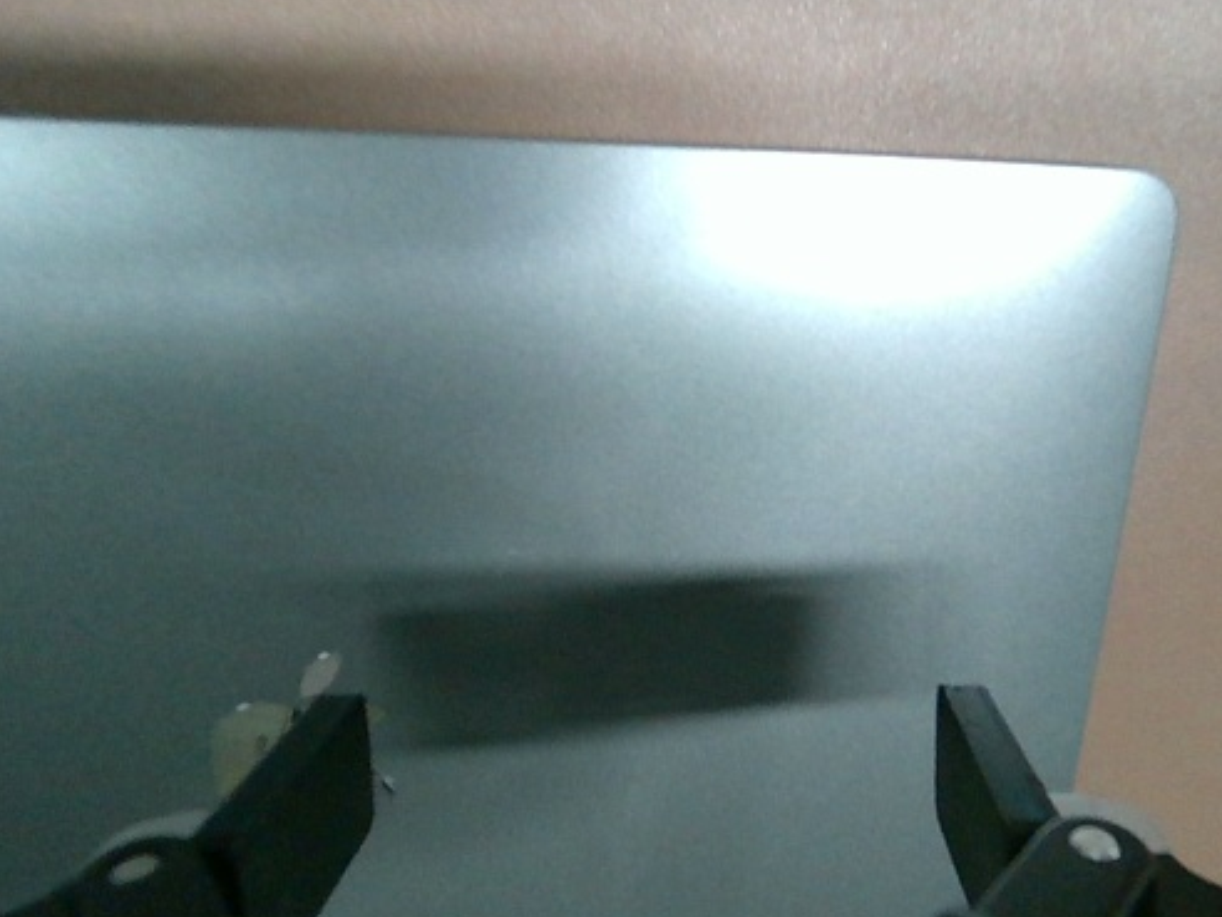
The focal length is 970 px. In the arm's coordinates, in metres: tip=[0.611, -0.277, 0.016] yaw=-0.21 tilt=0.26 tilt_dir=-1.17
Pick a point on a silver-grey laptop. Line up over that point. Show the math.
Silver-grey laptop: at (651, 460)
Going straight down, the gripper lands at: (650, 657)
Error right in the image ≈ 0.002 m
Error up in the image ≈ 0.039 m
Image right, in the arm's axes = (cos(yaw), sin(yaw)) = (cos(-0.21), sin(-0.21)) = (0.978, -0.208)
Image up, in the arm's axes = (-sin(yaw), cos(yaw)) = (0.208, 0.978)
Move = error right × image right + error up × image up = 0.002 × (0.978, -0.208) + 0.039 × (0.208, 0.978) = (0.010, 0.038) m
Goal = tip + move = (0.611, -0.277) + (0.010, 0.038) = (0.621, -0.239) m
Distance to move = √(0.010² + 0.038²) = 0.039 m
Lined up to begin with (within 0.02 m)? 0.039 ≥ 0.02, so no
